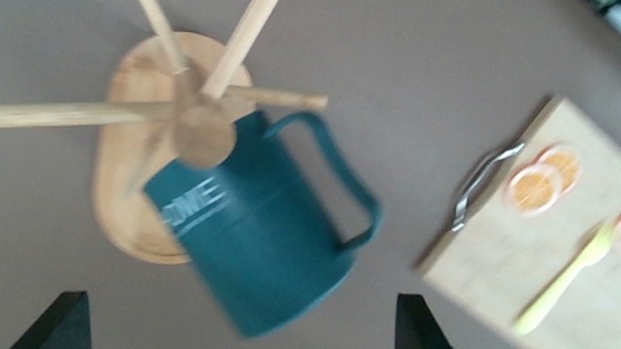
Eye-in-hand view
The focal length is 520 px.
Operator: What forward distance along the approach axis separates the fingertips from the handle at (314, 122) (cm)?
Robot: 11.1
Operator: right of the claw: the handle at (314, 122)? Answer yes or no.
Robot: yes
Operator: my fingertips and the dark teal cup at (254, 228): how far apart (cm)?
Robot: 8.5
